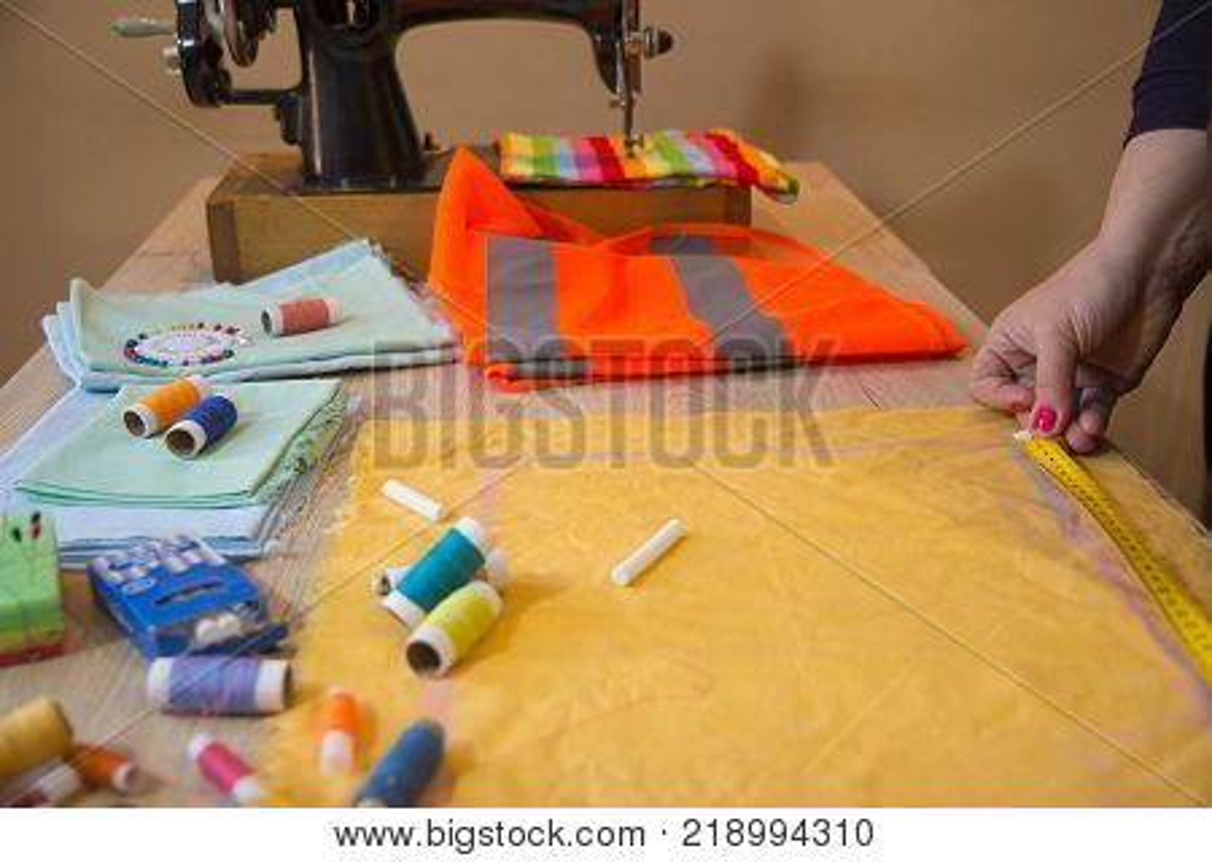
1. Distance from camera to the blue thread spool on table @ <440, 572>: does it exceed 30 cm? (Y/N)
Y
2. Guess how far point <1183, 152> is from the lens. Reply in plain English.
Point <1183, 152> sits about 103.3 cm away.
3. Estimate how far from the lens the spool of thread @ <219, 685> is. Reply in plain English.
Its depth is about 72.6 cm.
